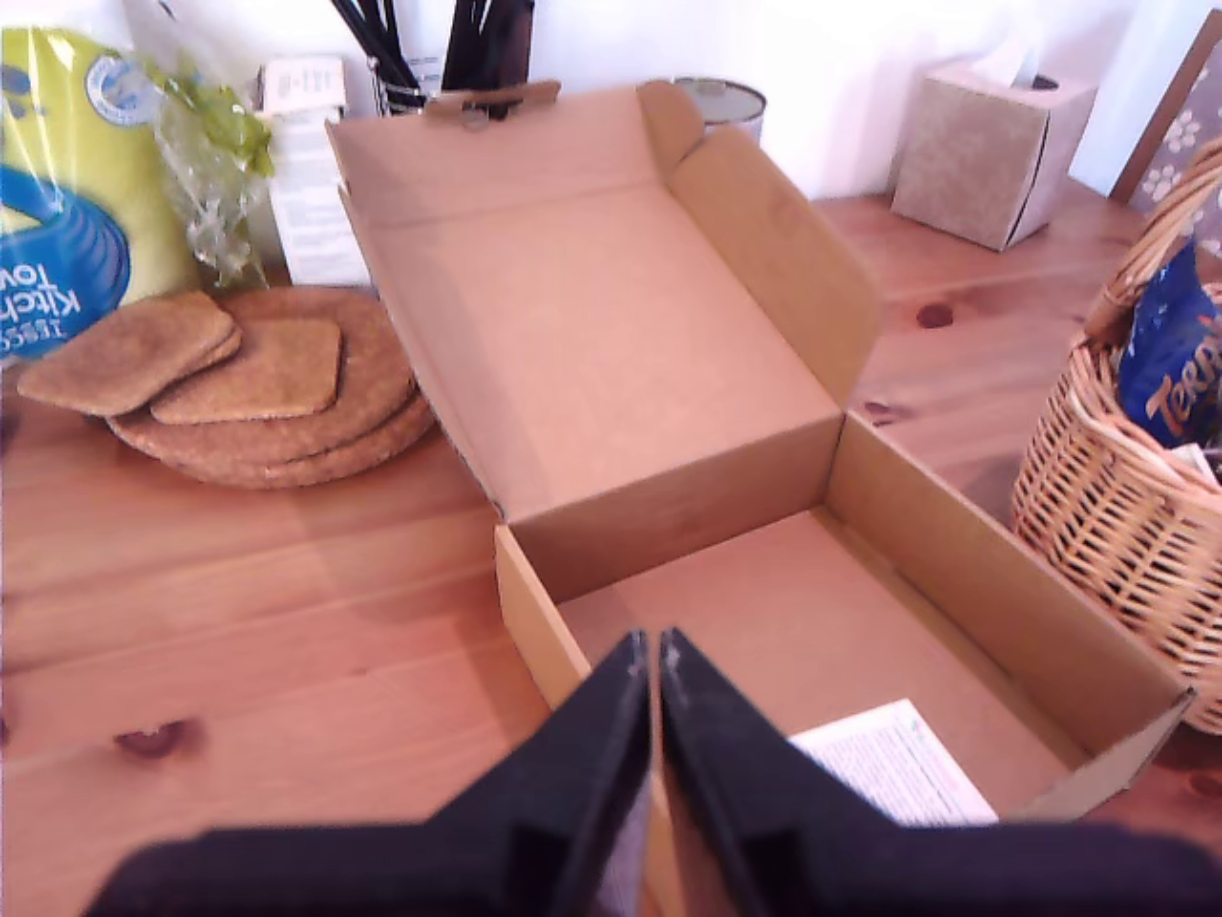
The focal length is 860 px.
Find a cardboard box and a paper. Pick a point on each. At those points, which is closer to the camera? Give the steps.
Cardboard box: at (990, 148), depth ≈ 71.1 cm
Paper: at (884, 753), depth ≈ 36.3 cm
Depths: 36.3 < 71.1
Closer to the camera: paper
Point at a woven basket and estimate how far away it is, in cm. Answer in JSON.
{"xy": [1121, 516], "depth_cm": 34.7}
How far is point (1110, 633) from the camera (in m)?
0.335
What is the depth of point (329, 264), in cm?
60.5
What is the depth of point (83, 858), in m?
0.322
